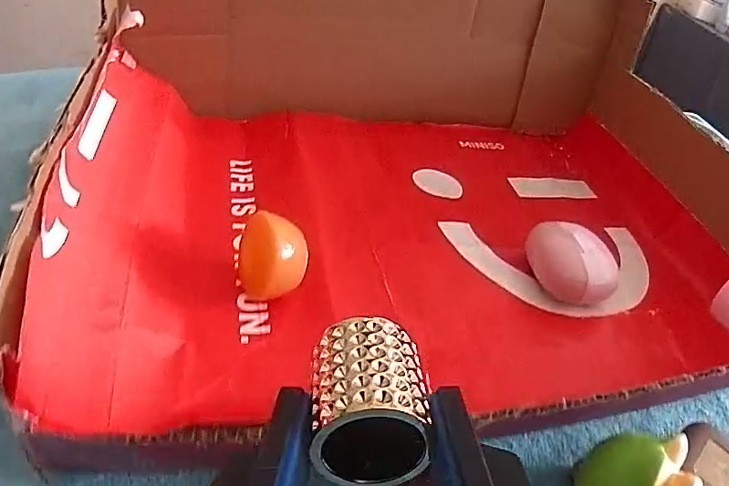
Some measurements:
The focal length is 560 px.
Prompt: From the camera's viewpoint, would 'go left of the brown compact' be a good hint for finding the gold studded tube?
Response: Yes.

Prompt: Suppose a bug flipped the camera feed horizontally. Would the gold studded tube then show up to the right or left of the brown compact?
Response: Right.

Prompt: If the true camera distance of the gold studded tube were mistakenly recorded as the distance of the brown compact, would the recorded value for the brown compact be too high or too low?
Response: Too low.

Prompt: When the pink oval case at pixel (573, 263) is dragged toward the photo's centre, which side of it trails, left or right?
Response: Right.

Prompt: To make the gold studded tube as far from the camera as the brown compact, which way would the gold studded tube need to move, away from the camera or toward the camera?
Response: Away from the camera.

